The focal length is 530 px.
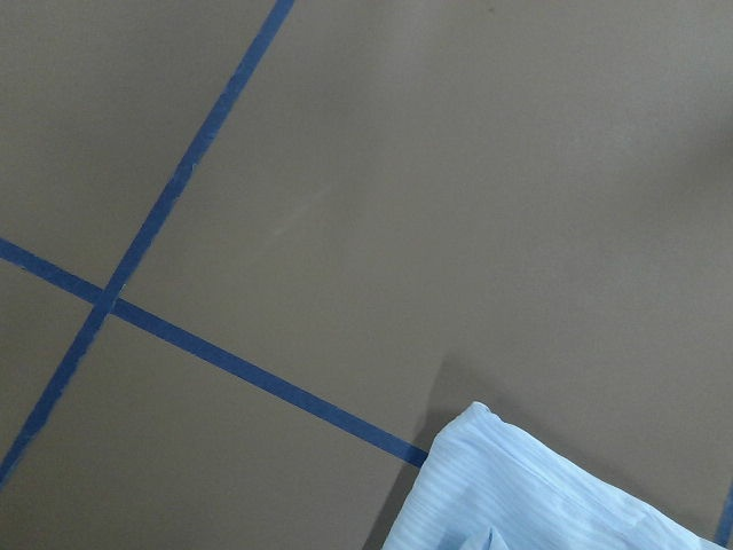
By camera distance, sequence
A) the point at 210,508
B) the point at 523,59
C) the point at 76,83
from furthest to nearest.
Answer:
the point at 523,59, the point at 76,83, the point at 210,508

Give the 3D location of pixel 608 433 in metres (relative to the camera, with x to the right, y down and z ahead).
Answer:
(0.148, 0.096, 0.327)

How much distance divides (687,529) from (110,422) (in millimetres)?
347

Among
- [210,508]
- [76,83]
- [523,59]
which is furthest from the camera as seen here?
[523,59]

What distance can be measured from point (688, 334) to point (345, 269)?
0.740ft

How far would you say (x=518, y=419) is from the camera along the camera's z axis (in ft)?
1.056

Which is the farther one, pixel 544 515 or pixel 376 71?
pixel 376 71

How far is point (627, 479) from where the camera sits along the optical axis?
1.064 feet

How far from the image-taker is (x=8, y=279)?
293mm

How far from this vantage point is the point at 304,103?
329mm

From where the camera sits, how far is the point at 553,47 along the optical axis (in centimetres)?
35.7

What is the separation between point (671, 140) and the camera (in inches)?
14.15

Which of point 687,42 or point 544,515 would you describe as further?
point 687,42

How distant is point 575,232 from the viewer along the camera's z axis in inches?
13.45

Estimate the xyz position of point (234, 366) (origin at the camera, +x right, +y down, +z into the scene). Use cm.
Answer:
(-7.5, 5.0, 30.2)

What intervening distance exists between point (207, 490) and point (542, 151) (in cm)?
28.8

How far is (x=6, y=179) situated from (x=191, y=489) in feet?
0.666

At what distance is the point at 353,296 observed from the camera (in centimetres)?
31.7

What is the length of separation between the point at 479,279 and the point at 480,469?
0.111 m

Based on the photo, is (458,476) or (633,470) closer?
(458,476)

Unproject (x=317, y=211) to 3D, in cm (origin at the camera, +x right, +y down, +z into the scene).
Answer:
(-3.0, -4.0, 32.1)

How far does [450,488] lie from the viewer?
29.8 centimetres

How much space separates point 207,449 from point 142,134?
0.186 meters
